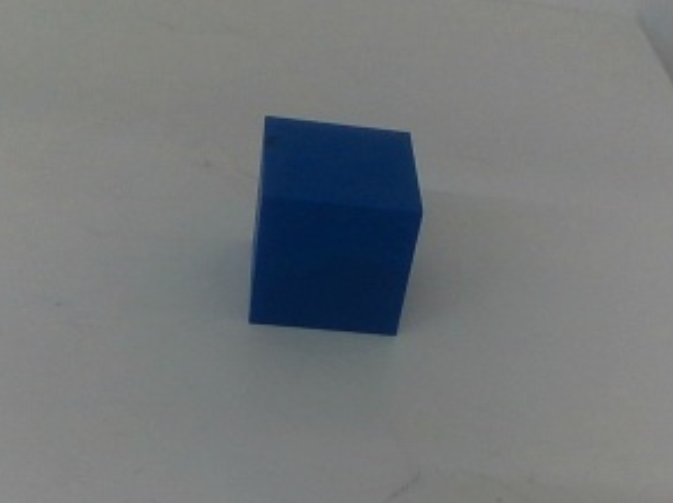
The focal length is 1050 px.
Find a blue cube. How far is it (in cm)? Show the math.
Pixel: (330, 228)
Edge pixels: (328, 330), (346, 127)
Apparent span = √((346 - 328)² + (330 - 127)²) = 204 px
Actual span ≈ 6.9 cm
Depth = focal length × actual span / apparent span = 1050 × 6.9 / 204 = 35.5 cm
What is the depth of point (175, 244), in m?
0.37
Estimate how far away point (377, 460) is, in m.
0.31
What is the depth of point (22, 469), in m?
0.28
